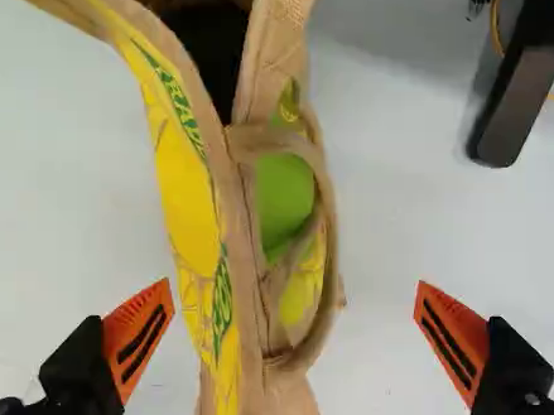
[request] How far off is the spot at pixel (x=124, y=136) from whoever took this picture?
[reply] About 17.4 inches.
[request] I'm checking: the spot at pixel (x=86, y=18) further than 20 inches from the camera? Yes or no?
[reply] No.
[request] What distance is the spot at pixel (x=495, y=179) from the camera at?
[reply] About 18.5 inches.
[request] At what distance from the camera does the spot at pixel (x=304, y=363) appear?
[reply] About 7.6 inches.
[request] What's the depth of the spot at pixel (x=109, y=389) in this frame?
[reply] About 4.6 inches.
